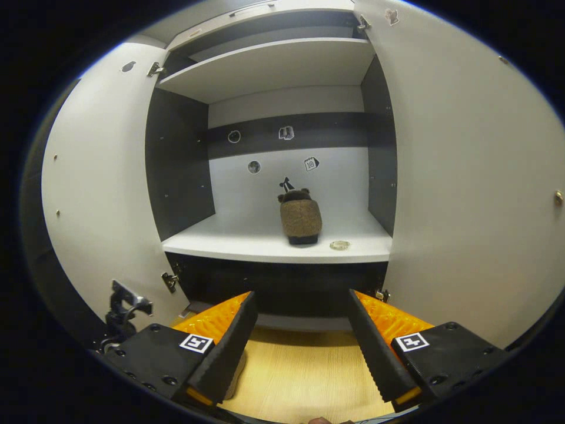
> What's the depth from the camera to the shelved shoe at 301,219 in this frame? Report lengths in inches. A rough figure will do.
Around 12 inches
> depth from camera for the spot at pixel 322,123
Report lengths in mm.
Around 471 millimeters
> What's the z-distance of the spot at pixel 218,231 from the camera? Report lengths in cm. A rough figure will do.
Around 43 centimeters
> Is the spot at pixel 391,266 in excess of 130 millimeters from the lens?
Yes
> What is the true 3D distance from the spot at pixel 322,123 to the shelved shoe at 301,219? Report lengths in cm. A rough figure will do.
Around 35 centimeters
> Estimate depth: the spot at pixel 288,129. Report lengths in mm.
Around 497 millimeters
